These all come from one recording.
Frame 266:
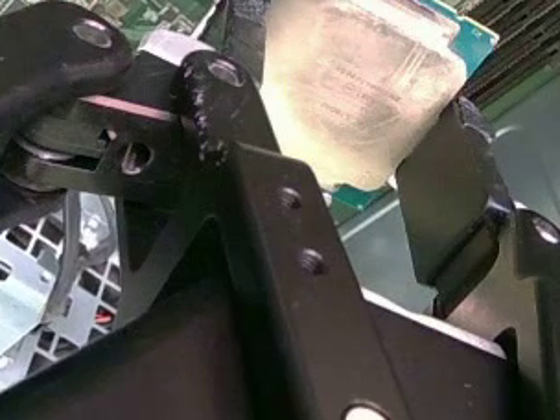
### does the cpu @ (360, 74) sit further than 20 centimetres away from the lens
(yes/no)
no

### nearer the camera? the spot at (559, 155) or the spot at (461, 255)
the spot at (461, 255)

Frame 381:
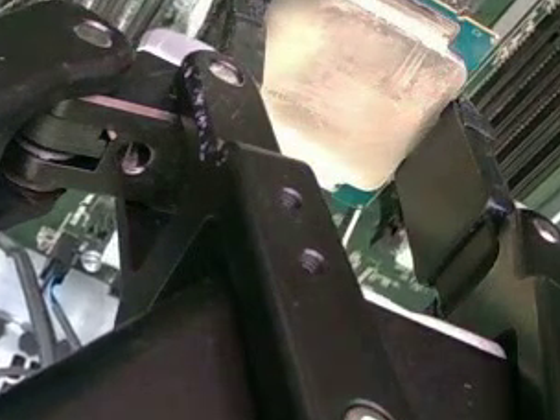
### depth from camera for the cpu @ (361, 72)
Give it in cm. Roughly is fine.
14 centimetres

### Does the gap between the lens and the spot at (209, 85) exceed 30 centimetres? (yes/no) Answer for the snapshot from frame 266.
no

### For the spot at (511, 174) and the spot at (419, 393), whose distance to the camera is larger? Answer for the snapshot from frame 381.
the spot at (511, 174)

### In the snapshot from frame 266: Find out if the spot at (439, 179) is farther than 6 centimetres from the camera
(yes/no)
yes

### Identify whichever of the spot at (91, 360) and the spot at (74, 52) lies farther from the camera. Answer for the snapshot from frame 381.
the spot at (74, 52)

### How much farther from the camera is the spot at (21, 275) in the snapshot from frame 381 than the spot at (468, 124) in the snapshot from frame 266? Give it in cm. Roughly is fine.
9 centimetres

